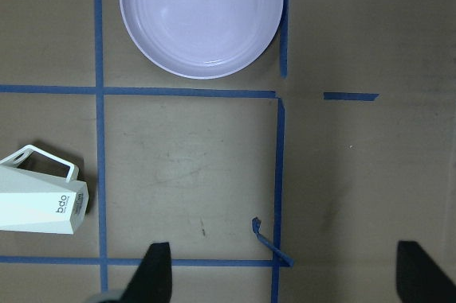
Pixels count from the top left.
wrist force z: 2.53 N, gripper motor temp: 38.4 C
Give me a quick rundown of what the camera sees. A brownish work surface is marked out with strips of blue tape, one with a loose curled end. A pale round dish sits at the top and a white angular container with a handle lies at the left. Dark gripper tips show near the bottom.
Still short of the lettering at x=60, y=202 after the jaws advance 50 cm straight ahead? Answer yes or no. No
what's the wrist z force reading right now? The wrist z force reads 2.53 N.
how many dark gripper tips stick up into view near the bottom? Two
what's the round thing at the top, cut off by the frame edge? A pale lavender-white plate or shallow dish
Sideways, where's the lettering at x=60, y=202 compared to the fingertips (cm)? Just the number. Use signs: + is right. -24.1
